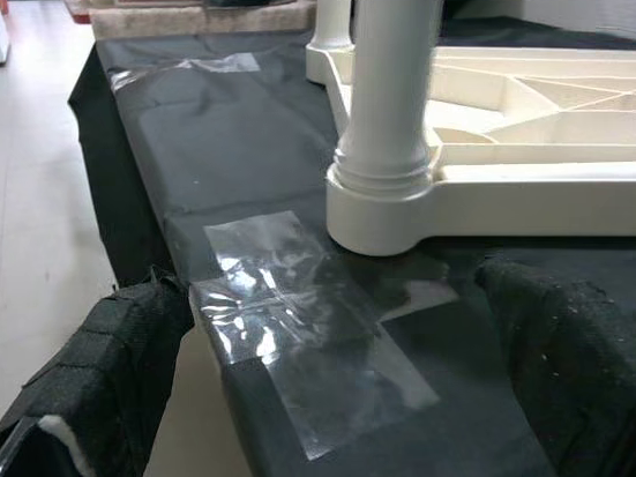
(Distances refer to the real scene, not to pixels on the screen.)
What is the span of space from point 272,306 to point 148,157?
0.205 m

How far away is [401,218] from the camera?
0.810 feet

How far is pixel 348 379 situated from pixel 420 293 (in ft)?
0.214

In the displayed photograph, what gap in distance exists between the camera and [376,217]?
24.5 centimetres

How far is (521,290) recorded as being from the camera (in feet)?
0.292

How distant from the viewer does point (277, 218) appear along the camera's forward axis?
282mm

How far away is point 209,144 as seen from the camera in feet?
1.229

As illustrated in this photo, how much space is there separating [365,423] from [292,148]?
0.249 meters

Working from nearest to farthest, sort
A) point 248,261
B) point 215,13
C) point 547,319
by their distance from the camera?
point 547,319
point 248,261
point 215,13

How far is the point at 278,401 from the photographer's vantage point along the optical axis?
0.173 meters

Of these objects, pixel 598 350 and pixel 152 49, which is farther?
pixel 152 49

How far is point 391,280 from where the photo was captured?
238 mm

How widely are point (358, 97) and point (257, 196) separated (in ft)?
0.338

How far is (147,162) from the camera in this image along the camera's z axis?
0.357 meters

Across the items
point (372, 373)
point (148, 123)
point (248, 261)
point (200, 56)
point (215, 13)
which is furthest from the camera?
point (215, 13)

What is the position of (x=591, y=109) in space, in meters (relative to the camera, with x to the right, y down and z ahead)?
(0.212, -0.100, 0.373)

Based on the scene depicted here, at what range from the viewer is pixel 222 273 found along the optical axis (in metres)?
0.237

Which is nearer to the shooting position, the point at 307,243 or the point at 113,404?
the point at 113,404

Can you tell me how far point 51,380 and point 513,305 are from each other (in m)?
0.079

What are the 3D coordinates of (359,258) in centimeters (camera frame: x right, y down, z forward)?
(2.2, 1.0, 25.4)

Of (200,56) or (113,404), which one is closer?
(113,404)

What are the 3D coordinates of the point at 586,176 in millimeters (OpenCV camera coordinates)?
(147, -34, 263)

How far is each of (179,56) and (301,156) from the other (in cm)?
35.2
